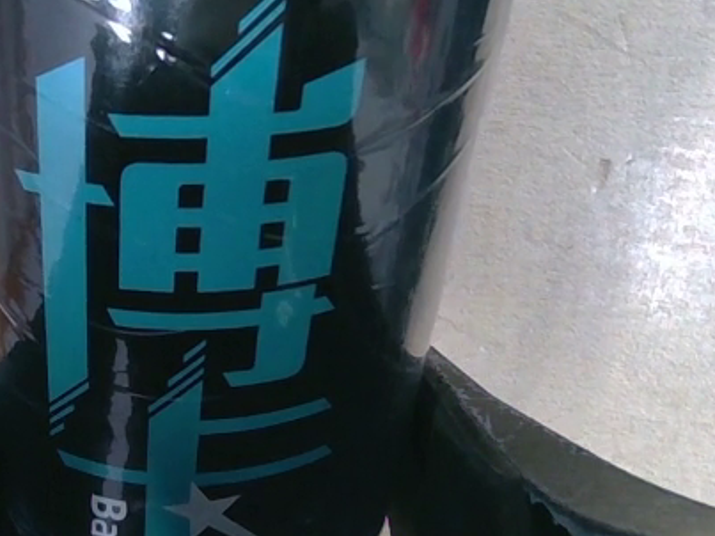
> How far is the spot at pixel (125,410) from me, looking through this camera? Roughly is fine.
around 3 inches
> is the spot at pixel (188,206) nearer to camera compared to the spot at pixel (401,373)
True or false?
true
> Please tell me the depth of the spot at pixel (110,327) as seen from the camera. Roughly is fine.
around 3 inches
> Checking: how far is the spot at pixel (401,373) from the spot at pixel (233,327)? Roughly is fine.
around 1 inch
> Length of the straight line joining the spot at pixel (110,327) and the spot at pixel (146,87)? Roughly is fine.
around 1 inch
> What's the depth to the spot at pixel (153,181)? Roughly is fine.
around 3 inches
